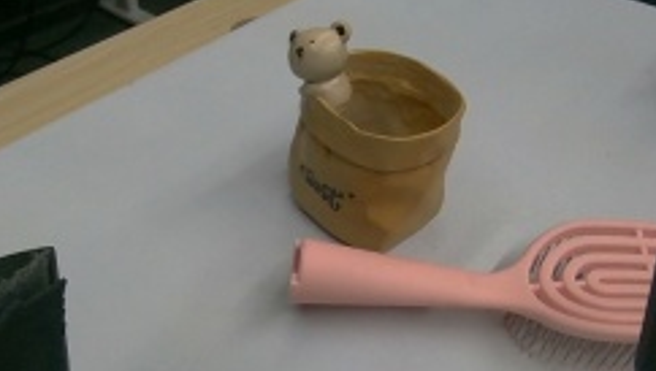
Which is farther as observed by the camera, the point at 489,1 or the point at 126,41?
the point at 489,1

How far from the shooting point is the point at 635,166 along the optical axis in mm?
384

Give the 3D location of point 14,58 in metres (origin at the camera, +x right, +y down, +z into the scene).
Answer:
(-0.913, -0.371, 1.696)

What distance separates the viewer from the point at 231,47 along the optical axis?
46.6cm

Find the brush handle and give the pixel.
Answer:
[386, 277]

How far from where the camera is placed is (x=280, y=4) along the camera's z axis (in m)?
0.575

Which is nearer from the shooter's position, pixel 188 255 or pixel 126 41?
pixel 188 255

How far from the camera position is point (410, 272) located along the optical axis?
26.7 cm

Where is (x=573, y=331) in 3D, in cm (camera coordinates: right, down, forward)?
(10.2, 6.2, 24.7)

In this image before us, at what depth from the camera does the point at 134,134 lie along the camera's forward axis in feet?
1.238

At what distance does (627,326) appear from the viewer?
243 millimetres

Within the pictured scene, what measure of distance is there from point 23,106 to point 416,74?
0.979 ft

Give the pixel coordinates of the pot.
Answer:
(378, 150)

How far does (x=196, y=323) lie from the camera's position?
0.892 ft

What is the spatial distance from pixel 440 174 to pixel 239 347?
4.99 inches

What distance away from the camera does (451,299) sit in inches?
10.45

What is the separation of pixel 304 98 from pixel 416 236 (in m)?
0.100

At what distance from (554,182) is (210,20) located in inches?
13.29

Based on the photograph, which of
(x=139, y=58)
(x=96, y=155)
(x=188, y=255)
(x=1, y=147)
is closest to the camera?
(x=188, y=255)
